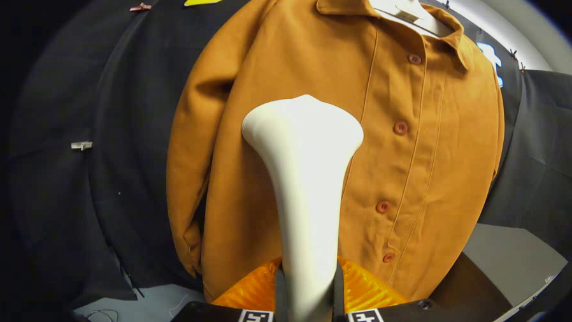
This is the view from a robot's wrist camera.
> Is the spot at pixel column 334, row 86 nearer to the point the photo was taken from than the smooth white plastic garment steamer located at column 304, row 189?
no
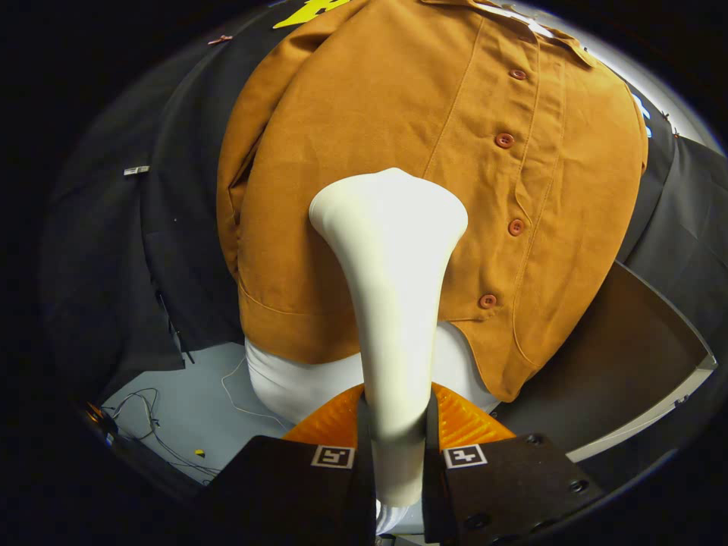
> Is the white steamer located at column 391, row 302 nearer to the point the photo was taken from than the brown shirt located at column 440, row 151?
yes
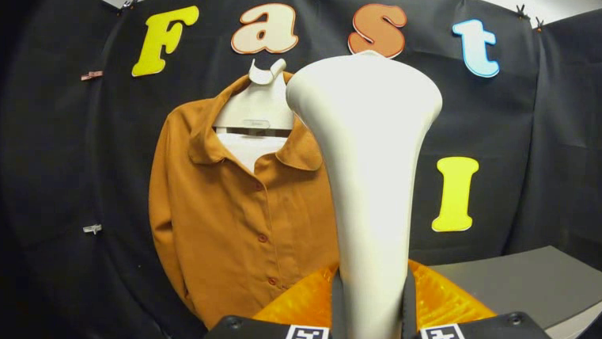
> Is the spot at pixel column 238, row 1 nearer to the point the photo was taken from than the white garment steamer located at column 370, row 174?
no
